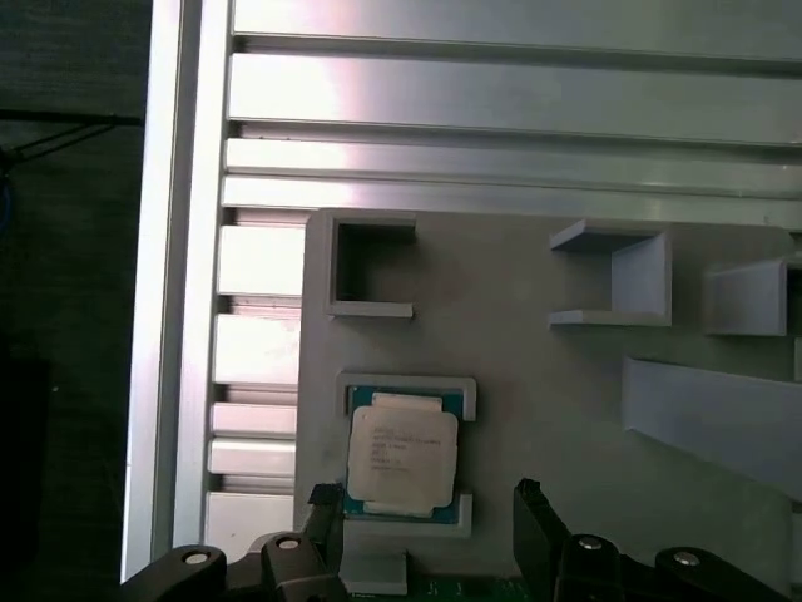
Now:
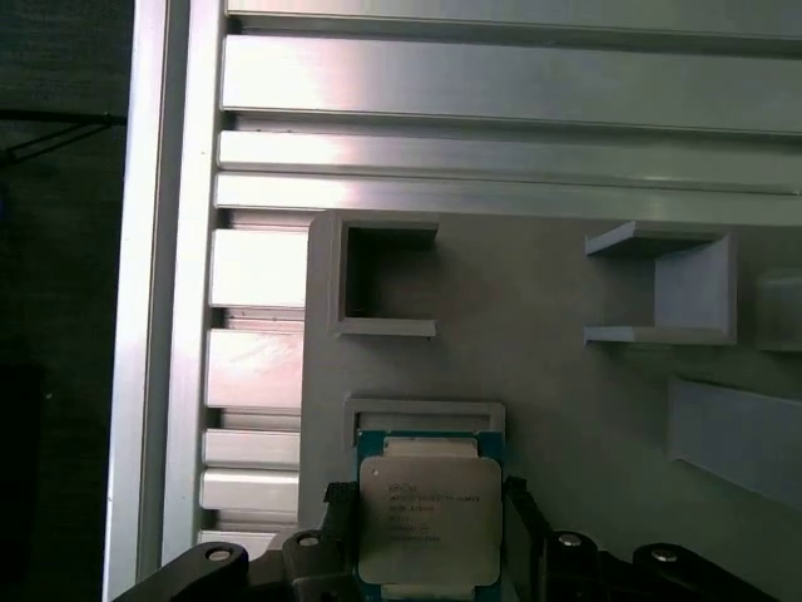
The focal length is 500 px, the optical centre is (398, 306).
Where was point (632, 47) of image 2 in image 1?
[594, 63]
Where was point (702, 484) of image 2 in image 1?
[652, 452]
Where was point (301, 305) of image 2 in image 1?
[298, 293]
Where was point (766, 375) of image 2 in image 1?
[710, 356]
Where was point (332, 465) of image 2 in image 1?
[325, 436]
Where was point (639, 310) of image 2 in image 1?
[597, 298]
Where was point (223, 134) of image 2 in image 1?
[229, 141]
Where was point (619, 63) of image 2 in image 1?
[583, 78]
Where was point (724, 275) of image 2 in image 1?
[662, 266]
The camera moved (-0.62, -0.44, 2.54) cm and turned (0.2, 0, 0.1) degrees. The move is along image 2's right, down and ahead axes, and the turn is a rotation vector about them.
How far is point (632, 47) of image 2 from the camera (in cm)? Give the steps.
Match in image 1: (594, 63)
Lens distortion: small
Without the rotation = (594, 63) rotated by (-0.2, 0, -0.1) degrees = (593, 65)
Disparity in x = 593 - 632 = -39 px
Pixels from centre = 593 - 398 = 195 px
Depth = (focal length × move right - pixels from centre × move ahead) / disparity = (500 × (-0.62) - 195 × 2.54) / (-39) = (-310 - 495.3) / (-39) = -805.3 / (-39) = 20.6 cm
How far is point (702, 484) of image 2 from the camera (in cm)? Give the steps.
Match in image 1: (652, 452)
Lens distortion: small
Without the rotation = (652, 452) rotated by (-0.2, 0, -0.1) degrees = (653, 453)
Disparity in x = 653 - 702 = -49 px
Pixels from centre = 653 - 398 = 255 px
Depth = (focal length × move right - pixels from centre × move ahead) / disparity = (500 × (-0.62) - 255 × 2.54) / (-49) = (-310 - 647.7) / (-49) = -957.7 / (-49) = 19.5 cm
